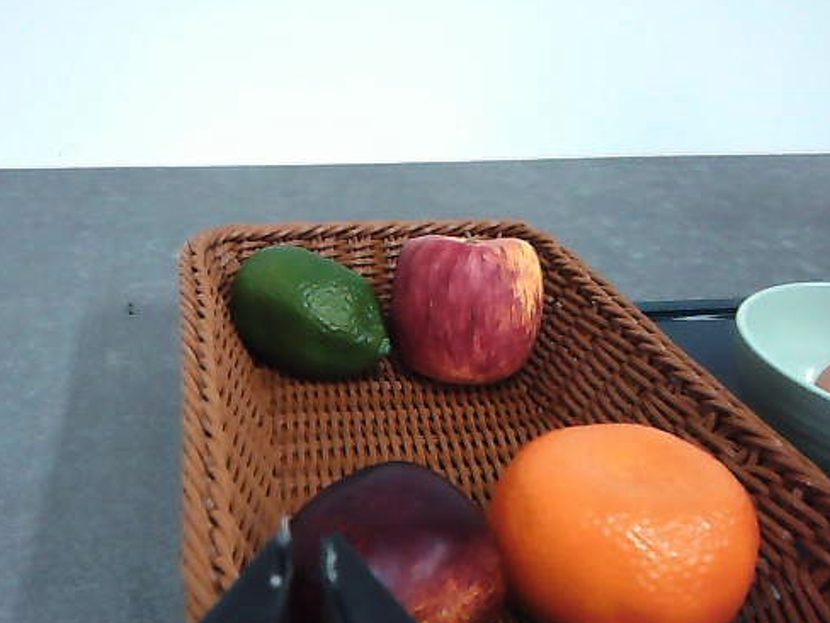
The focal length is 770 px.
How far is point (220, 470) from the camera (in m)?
0.23
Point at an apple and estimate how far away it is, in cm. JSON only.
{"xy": [468, 293], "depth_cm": 33.8}
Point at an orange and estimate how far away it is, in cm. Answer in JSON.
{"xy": [626, 528], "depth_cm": 21.5}
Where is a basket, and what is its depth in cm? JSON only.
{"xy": [267, 434], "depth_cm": 33.4}
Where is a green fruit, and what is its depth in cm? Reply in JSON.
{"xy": [305, 314], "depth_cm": 35.2}
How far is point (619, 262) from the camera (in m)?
0.55
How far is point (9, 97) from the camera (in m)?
0.66
